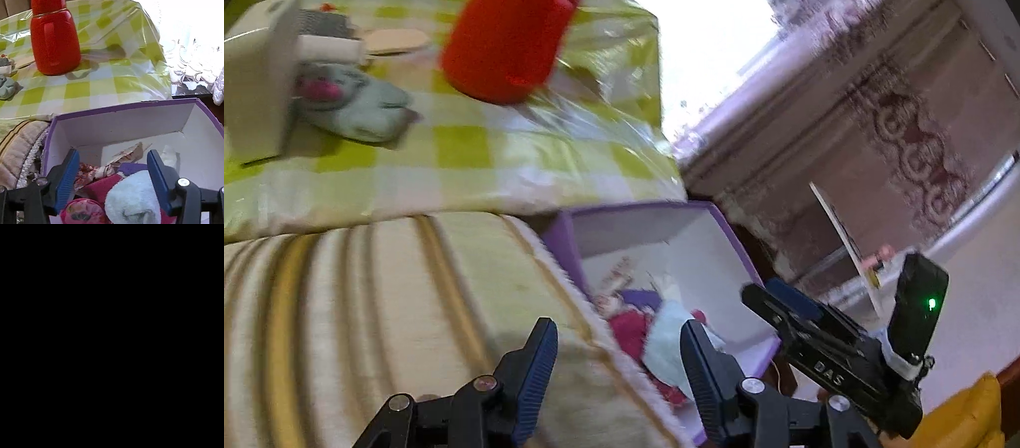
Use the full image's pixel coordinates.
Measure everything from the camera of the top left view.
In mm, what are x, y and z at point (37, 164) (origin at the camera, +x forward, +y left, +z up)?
(201, 111, -77)

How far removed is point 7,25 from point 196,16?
113.5 centimetres

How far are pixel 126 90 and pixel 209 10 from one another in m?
1.003

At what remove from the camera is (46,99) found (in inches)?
12.64

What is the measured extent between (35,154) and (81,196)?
0.401 ft

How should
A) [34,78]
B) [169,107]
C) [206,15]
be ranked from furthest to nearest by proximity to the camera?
[206,15]
[34,78]
[169,107]

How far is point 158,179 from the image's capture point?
3.43 inches

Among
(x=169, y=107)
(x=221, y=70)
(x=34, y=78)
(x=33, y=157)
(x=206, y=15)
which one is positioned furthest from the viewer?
(x=221, y=70)

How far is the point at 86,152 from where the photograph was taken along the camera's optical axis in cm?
34.0

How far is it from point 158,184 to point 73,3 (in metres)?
0.826

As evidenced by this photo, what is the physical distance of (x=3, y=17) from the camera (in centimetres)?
56.2

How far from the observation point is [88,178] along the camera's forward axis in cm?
27.3

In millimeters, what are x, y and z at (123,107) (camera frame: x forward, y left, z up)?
(289, -21, 9)

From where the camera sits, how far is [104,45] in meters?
0.487

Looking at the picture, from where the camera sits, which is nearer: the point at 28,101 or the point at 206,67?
the point at 28,101

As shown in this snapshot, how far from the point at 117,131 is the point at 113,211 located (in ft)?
0.574

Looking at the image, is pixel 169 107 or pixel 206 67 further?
pixel 206 67

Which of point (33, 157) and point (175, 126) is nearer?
point (33, 157)

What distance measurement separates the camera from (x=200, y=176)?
0.284m

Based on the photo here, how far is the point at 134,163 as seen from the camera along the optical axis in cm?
32.0

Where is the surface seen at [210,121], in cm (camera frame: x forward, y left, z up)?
(26.4, -19.8, -1.7)

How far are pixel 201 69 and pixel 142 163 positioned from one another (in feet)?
3.589

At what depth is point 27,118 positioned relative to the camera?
0.287 m
